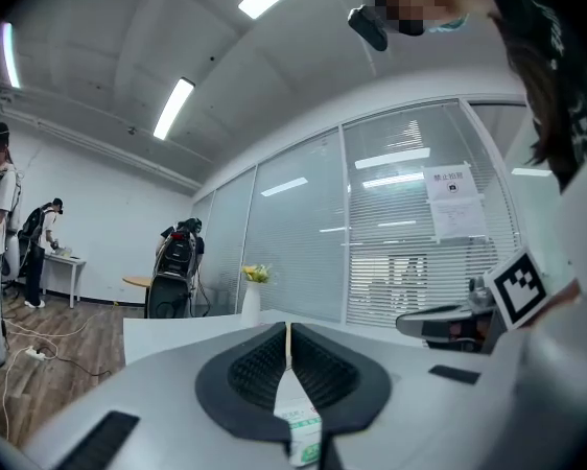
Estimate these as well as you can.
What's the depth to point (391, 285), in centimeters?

About 80.3cm.

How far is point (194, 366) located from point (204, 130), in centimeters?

About 391.2cm.

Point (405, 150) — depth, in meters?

About 0.938m.

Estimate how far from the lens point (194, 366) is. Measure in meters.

About 0.298m.

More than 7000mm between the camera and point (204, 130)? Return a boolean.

False

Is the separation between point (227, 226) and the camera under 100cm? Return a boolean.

False

